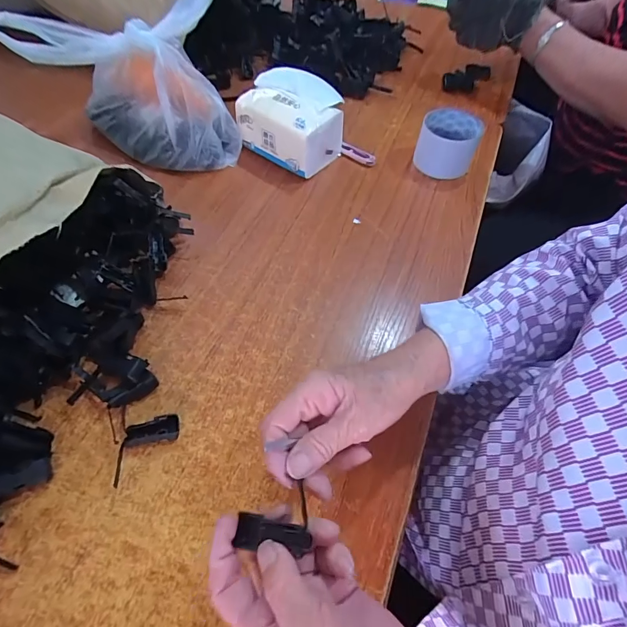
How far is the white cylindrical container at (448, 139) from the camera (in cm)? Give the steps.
Edges: (459, 108), (437, 179)
Physical span ≈ 10.9 cm
Span in pixels = √((459 − 437)² + (179 − 108)²) = 74 px
Focal length ≈ 370 px
Depth = focal length × physical span ÷ span in pixels = 370 × 10.9 ÷ 74 = 54.5 cm
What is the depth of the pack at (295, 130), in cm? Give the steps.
Edges: (296, 68), (296, 175)
Physical span ≈ 15.6 cm
Span in pixels = 175 − 68 = 107 px
Depth = focal length × physical span ÷ span in pixels = 370 × 15.6 ÷ 107 = 53.9 cm
